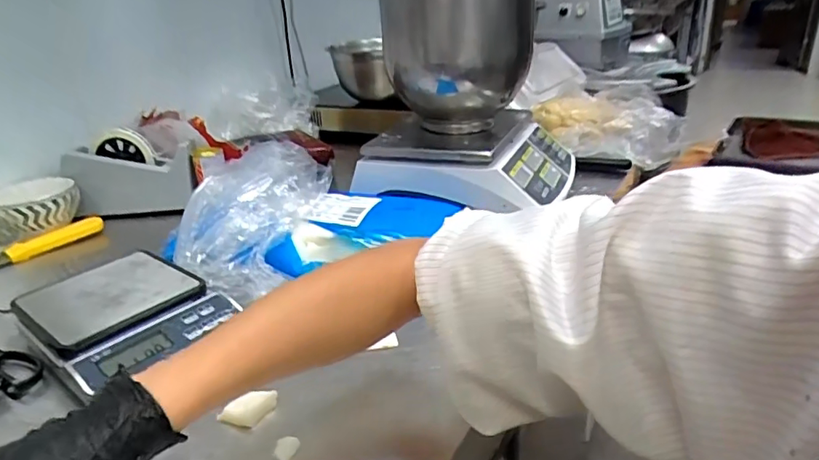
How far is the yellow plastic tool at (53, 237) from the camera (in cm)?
81.5
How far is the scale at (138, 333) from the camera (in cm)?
58.3
